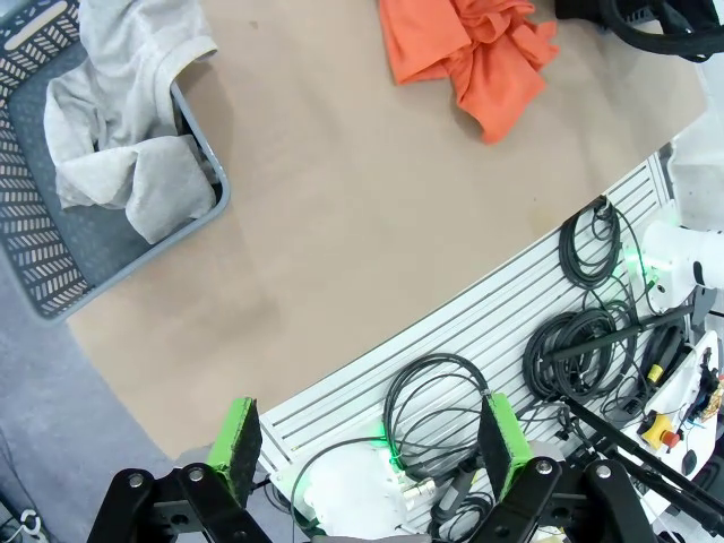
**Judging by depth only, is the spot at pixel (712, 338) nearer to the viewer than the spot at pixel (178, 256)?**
no

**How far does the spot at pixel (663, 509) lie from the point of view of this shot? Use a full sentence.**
Measured from the camera, the spot at pixel (663, 509) is 86.1 cm away.

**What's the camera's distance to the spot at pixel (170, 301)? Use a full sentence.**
The spot at pixel (170, 301) sits 43.1 cm from the camera.

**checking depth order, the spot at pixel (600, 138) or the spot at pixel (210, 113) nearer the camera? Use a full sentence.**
Of the spot at pixel (600, 138) and the spot at pixel (210, 113), the one in front from the camera's view is the spot at pixel (210, 113).

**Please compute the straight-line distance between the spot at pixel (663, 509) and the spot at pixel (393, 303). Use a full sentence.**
The distance separating the spot at pixel (663, 509) and the spot at pixel (393, 303) is roughly 120.2 cm.

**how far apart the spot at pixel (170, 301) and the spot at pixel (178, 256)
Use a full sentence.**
The spot at pixel (170, 301) and the spot at pixel (178, 256) sit about 5.3 cm from each other.

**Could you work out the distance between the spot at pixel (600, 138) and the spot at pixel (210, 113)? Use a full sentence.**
distance from the spot at pixel (600, 138) to the spot at pixel (210, 113) is roughly 54.8 cm

